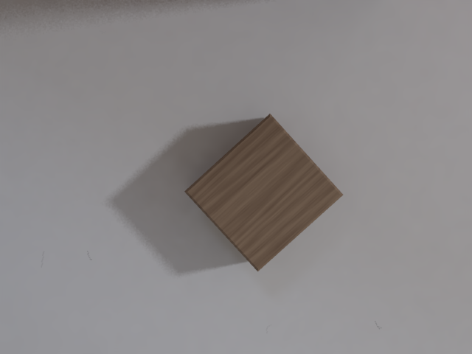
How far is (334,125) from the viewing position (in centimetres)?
23.1

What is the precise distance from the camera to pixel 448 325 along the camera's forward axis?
0.236m

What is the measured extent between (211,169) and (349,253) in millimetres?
73

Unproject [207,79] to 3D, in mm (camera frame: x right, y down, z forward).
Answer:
(-12, -42, 231)

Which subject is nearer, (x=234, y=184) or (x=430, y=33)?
(x=234, y=184)

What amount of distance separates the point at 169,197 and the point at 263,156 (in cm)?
4.9

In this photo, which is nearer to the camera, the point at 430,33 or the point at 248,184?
the point at 248,184

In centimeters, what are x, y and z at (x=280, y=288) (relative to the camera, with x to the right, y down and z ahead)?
(1.9, 4.8, 23.5)

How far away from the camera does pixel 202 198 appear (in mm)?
209

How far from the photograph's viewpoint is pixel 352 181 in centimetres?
23.3

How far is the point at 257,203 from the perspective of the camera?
0.688ft

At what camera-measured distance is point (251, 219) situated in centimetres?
21.0

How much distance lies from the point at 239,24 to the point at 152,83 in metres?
0.045

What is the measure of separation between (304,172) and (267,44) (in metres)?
0.060

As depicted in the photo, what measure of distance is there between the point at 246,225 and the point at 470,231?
0.100m

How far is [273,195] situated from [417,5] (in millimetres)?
103

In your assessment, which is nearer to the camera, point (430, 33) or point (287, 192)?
point (287, 192)

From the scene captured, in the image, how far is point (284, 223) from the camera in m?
0.210

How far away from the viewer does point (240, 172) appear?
8.23 inches

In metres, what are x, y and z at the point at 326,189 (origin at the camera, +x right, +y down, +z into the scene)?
(0.035, 0.005, 0.209)

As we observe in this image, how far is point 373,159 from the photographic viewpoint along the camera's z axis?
232 mm
